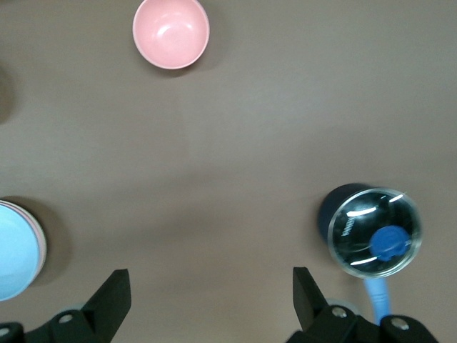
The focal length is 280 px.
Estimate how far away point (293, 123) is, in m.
0.572
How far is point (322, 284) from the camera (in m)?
0.615
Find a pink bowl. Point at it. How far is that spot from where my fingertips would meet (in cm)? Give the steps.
Where the fingertips would meet: pixel (212, 273), depth ≈ 16.4 cm
Pink bowl: pixel (170, 28), depth ≈ 53.3 cm
Ahead = object depth − fingertip depth = 53.3 − 16.4 = 36.9 cm
Right of the fingertips ≈ -10.6 cm
Down from the fingertips ≈ -34.0 cm
Straight-line distance = √(ahead² + right² + down²) = √(36.9² + (-10.6)² + (-34.0)²) = 51.3 cm
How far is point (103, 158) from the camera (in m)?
0.580
